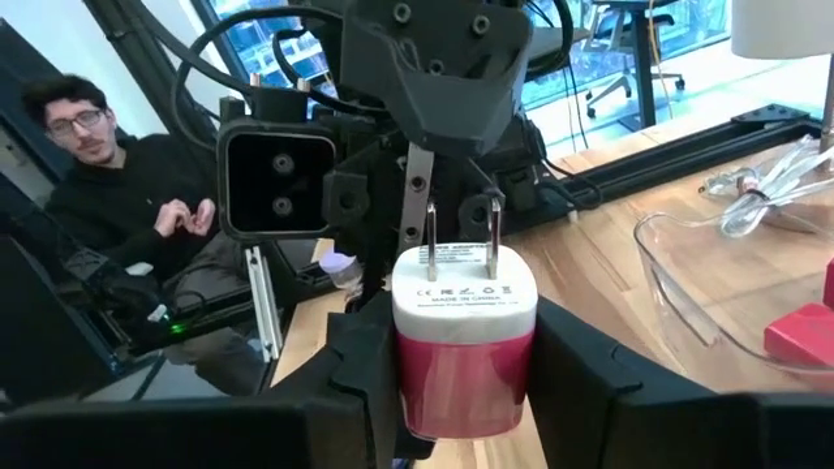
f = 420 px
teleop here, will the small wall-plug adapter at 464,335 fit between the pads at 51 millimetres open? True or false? true
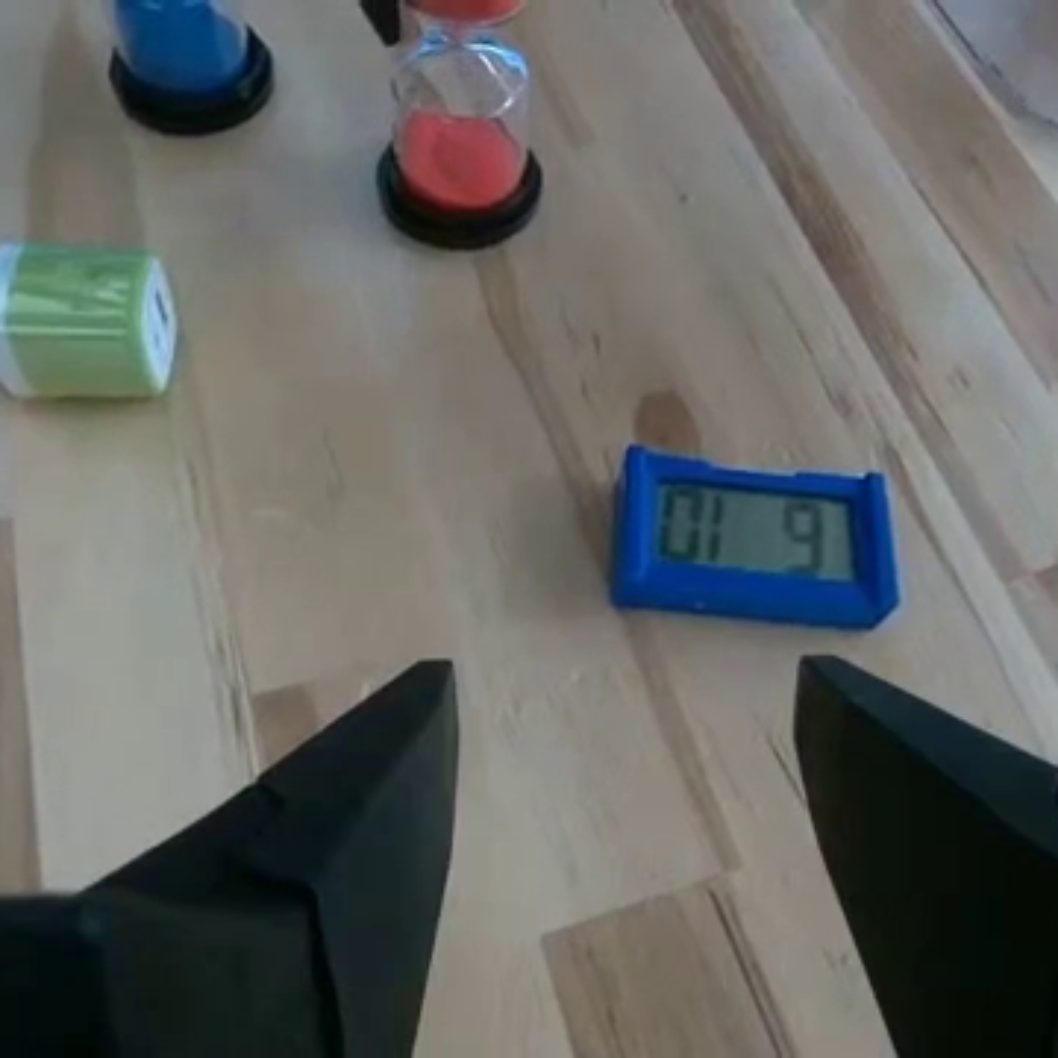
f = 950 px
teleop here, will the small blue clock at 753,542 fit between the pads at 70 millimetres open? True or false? true
